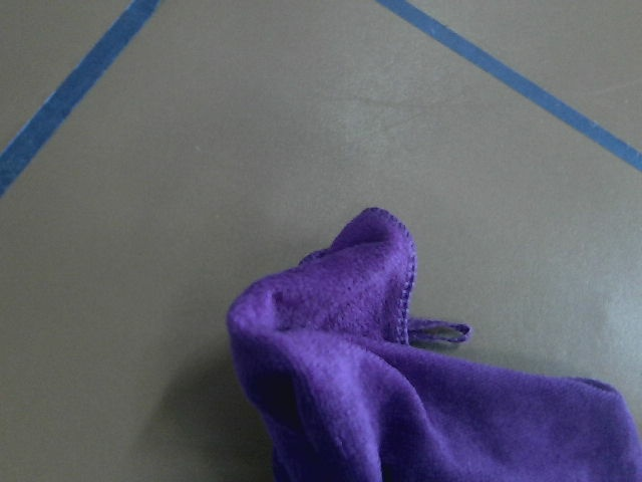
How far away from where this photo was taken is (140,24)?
0.197 metres

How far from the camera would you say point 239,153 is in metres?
0.194

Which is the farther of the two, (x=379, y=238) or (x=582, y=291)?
(x=582, y=291)

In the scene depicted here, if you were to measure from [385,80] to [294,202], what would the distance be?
77 mm

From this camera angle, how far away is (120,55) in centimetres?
19.1

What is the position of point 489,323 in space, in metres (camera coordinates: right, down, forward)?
(0.073, 0.037, 0.204)

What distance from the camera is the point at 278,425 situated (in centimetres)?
14.4

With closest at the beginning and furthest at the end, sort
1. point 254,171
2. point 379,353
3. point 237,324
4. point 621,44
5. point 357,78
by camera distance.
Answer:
point 237,324 < point 379,353 < point 254,171 < point 357,78 < point 621,44

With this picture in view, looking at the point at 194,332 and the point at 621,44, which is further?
the point at 621,44

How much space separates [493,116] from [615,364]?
0.427 feet

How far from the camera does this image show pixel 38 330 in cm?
16.2

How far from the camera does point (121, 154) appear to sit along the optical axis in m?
0.182

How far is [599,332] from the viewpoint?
8.51 inches

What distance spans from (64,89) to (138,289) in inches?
3.35

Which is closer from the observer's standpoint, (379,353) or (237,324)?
(237,324)

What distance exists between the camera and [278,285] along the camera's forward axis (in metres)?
0.148

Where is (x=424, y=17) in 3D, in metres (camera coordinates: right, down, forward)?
(0.052, -0.112, 0.234)

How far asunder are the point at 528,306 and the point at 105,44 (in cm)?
21.4

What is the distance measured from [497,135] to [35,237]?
0.675 ft

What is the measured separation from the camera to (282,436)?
0.146 m

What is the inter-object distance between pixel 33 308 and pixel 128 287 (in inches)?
1.26

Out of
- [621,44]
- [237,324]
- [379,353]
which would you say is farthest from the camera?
[621,44]

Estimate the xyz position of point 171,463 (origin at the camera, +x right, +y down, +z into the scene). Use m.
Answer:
(-0.053, 0.078, 0.162)
